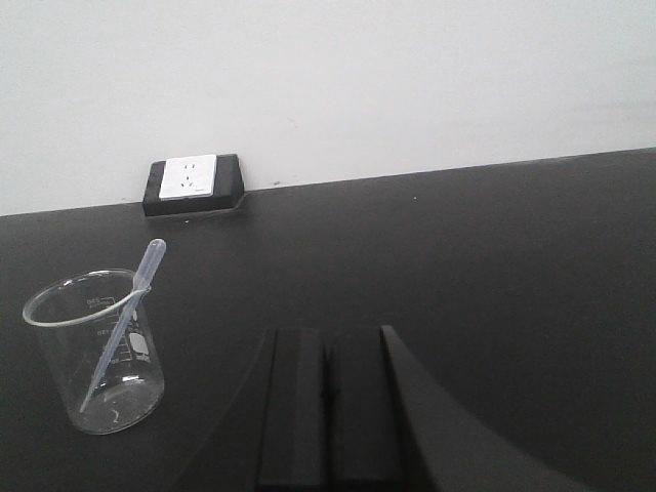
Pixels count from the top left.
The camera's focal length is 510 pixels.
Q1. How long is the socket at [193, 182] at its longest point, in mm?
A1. approximately 152 mm

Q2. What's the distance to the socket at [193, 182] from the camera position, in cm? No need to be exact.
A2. approximately 81 cm

